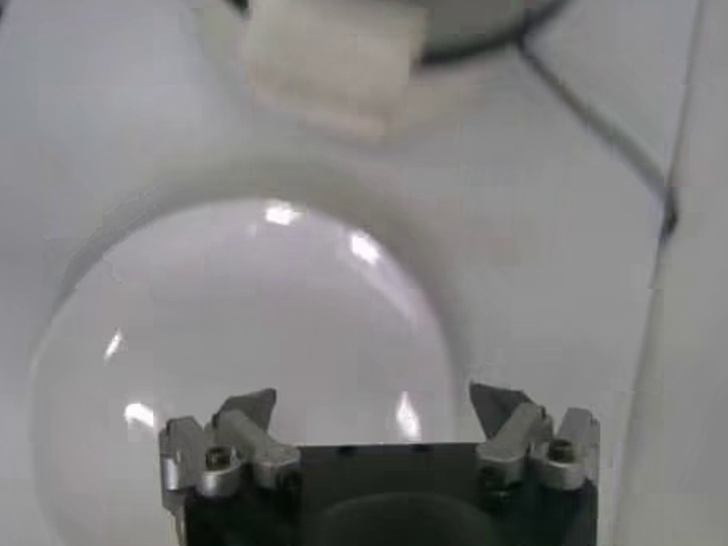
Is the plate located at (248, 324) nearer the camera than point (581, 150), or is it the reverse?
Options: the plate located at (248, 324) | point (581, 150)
the plate located at (248, 324)
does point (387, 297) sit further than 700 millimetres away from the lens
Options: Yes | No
No
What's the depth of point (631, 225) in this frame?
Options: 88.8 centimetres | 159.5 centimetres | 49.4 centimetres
49.4 centimetres
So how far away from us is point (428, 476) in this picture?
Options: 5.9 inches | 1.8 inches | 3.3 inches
5.9 inches
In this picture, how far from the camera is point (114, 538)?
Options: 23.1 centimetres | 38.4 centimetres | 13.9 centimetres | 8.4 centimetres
38.4 centimetres
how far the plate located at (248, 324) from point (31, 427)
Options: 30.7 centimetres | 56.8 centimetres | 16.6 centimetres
16.6 centimetres
